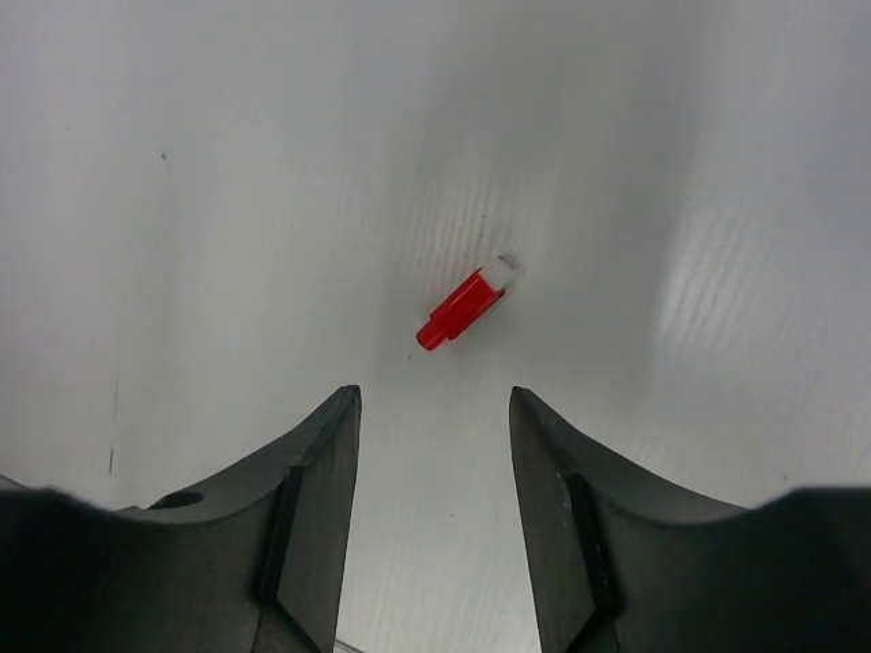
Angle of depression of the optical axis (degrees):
67
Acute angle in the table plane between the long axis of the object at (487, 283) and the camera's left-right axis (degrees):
45
